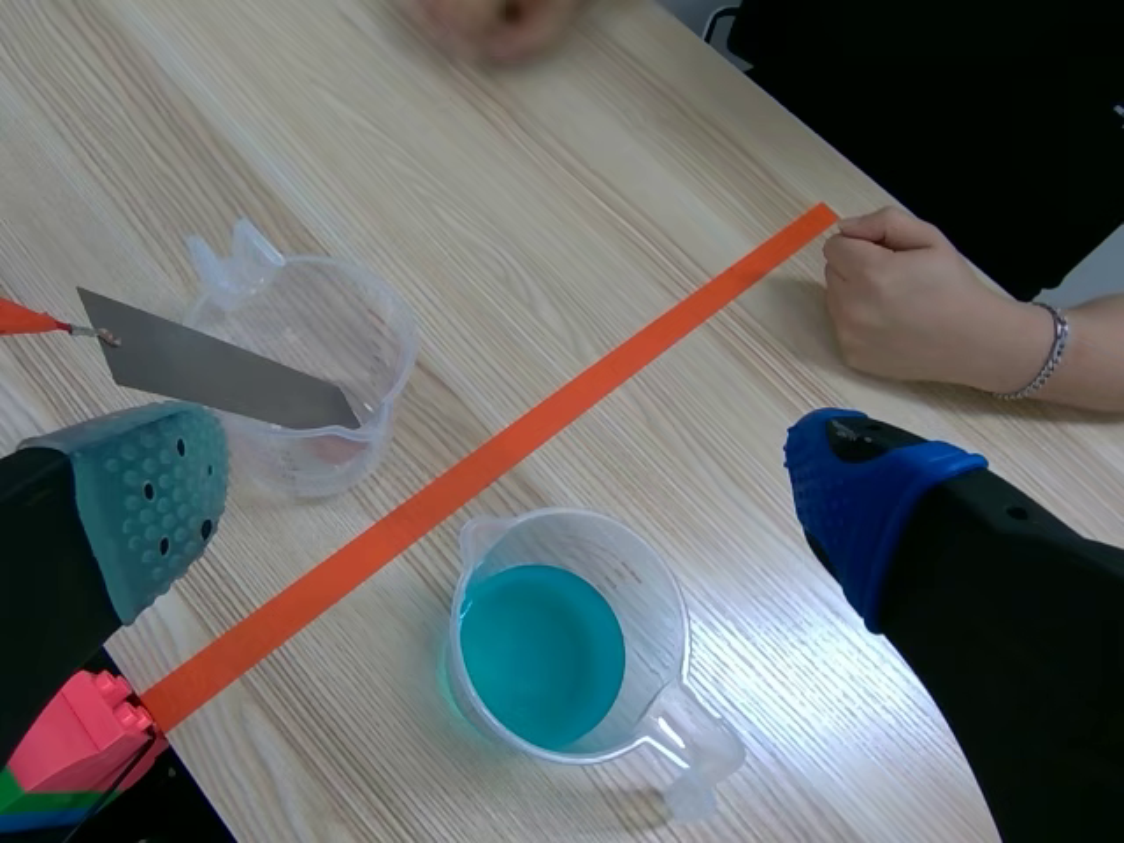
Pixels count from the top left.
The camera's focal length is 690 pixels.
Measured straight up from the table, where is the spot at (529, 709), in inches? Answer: Around 1.1 inches
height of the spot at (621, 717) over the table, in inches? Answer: Around 1.1 inches
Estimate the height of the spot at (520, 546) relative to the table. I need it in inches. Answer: Around 2.4 inches
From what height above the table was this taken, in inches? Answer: Around 13.7 inches
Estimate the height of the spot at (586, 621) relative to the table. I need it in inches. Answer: Around 1.3 inches
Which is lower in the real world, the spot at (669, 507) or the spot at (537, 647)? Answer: The spot at (669, 507)
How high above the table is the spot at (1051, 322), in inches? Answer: Around 2.6 inches
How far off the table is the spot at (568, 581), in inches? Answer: Around 1.6 inches
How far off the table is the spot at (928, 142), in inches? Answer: Around 1.0 inches
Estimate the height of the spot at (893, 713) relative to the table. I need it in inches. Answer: Around 0.0 inches
